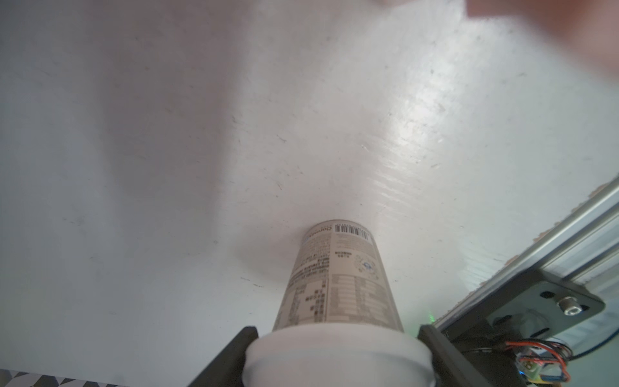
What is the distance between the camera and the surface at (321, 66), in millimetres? approximately 80 millimetres
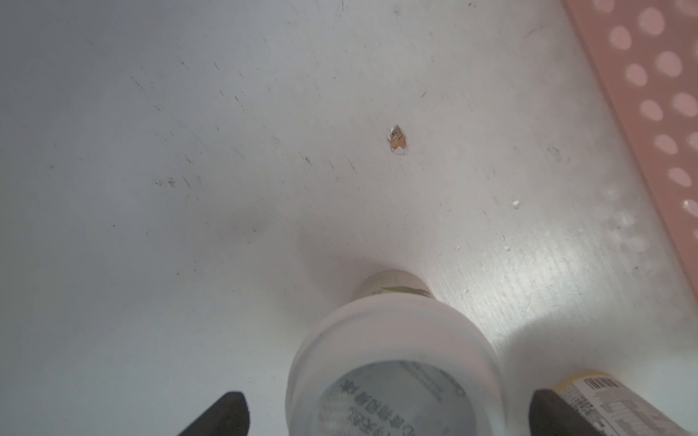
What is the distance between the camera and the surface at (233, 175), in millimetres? approximately 157 millimetres
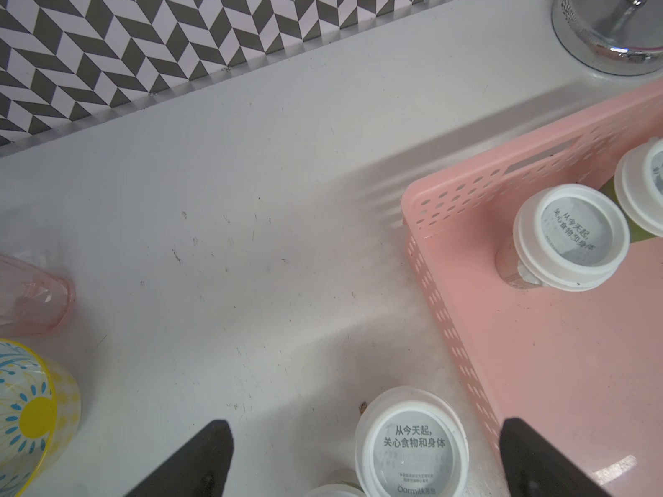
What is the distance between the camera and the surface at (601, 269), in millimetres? approximately 175 millimetres
